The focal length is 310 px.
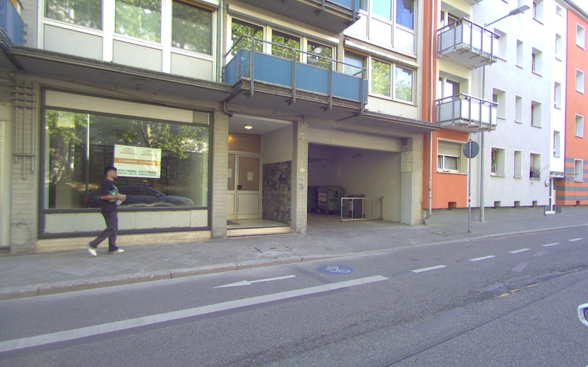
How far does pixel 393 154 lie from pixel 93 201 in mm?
10872

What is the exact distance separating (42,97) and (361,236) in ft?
27.7

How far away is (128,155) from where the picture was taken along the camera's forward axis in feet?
24.0

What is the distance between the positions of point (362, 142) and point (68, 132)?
1050 centimetres

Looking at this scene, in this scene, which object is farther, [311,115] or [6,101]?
[311,115]

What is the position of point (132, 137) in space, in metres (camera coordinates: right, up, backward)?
(-7.01, 1.93, -13.34)

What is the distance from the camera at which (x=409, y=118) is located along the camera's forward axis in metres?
10.6

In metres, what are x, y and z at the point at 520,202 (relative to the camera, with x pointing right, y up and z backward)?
(12.05, -0.98, -16.27)

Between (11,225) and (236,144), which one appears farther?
(236,144)

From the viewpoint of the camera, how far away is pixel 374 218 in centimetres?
1284

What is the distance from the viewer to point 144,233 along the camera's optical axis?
742cm

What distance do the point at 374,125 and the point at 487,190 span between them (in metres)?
7.52

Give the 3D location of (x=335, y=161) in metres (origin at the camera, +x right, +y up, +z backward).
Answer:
(2.23, 1.12, -16.44)

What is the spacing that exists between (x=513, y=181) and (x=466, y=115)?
21.4 feet

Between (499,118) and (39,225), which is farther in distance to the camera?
(499,118)

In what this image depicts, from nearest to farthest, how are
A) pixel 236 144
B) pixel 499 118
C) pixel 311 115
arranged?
1. pixel 311 115
2. pixel 236 144
3. pixel 499 118

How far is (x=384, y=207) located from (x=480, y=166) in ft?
16.0

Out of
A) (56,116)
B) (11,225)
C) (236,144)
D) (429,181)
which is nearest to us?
(11,225)

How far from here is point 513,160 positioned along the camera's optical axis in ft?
53.1

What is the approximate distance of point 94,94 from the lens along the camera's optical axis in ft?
22.7

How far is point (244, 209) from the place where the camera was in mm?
11231

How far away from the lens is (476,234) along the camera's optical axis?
33.6 feet

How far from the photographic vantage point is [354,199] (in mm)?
14268
